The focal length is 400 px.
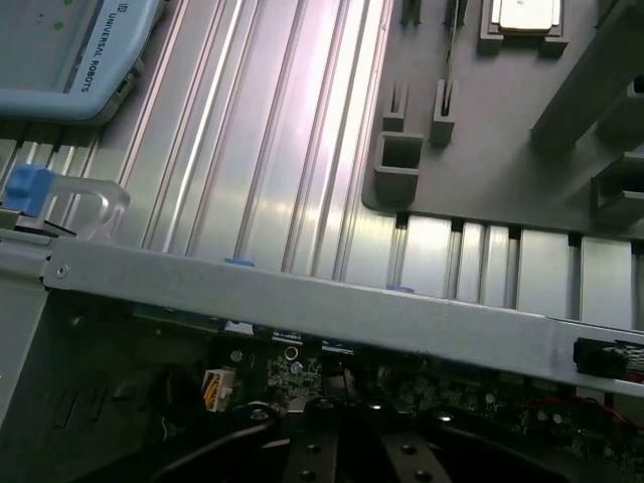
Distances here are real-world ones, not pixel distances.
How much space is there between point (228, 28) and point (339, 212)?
0.220 meters

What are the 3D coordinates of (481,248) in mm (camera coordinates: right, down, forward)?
(115, 1, 284)

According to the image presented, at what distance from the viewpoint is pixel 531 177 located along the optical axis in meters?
0.287

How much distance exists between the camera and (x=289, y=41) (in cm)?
36.1

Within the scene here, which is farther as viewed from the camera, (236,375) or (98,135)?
(98,135)

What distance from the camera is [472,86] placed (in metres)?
0.314

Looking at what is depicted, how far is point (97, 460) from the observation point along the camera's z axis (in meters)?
0.172

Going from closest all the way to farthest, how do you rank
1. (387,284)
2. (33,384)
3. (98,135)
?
(33,384) < (387,284) < (98,135)

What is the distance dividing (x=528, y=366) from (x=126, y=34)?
390 mm

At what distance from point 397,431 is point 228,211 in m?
0.256

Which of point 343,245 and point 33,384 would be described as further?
point 343,245

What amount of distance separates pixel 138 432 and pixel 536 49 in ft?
1.261

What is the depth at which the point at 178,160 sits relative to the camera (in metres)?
0.342

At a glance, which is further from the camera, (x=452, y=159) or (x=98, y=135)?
(x=98, y=135)

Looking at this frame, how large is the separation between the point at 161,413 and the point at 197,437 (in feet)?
0.437

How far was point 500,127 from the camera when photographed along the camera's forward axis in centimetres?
30.1

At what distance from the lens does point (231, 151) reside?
338 millimetres

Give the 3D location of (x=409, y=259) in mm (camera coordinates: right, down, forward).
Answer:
(64, 9, 289)

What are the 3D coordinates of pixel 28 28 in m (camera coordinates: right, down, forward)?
(-0.277, -0.206, 0.372)

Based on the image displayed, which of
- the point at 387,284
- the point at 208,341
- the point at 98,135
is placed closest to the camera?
the point at 208,341

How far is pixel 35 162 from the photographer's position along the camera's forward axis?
365mm

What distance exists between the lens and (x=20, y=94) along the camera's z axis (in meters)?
0.347

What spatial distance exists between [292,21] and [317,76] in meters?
0.070
